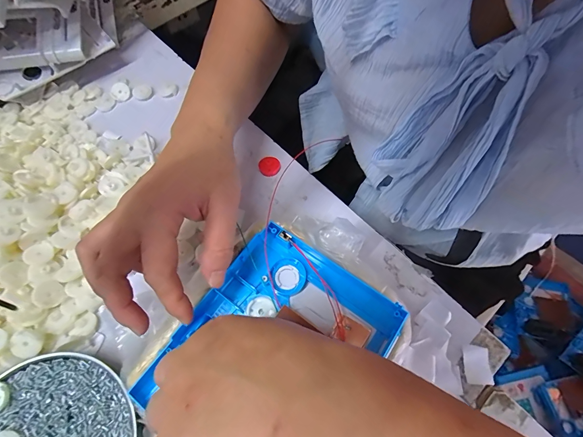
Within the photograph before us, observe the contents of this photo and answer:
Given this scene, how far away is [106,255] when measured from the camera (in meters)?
0.201

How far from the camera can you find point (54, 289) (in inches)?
11.04

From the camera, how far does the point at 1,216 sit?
27.5cm

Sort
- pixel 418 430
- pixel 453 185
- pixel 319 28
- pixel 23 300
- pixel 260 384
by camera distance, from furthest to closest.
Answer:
pixel 23 300, pixel 319 28, pixel 453 185, pixel 260 384, pixel 418 430

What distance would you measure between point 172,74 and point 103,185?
177 millimetres

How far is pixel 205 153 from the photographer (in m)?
0.222

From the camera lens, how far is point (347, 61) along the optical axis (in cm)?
23.9

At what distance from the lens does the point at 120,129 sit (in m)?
0.373

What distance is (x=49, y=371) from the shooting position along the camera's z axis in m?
0.247

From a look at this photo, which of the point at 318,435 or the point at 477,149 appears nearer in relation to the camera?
the point at 318,435

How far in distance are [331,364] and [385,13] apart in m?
0.205

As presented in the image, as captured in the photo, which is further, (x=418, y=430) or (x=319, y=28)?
(x=319, y=28)

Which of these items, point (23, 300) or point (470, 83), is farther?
point (23, 300)

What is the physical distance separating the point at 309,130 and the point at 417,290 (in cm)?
25.6

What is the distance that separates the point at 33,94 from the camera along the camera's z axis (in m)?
0.377

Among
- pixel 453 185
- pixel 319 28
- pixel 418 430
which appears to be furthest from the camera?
pixel 319 28

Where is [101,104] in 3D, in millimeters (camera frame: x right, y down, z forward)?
(-235, -142, 389)

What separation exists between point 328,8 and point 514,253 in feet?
0.972

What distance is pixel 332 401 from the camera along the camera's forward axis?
0.364 ft

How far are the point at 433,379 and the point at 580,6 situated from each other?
0.244 m

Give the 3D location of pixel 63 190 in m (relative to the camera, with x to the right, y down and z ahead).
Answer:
(-0.226, -0.028, 0.313)

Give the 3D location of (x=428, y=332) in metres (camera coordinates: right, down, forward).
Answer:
(0.115, 0.096, 0.270)
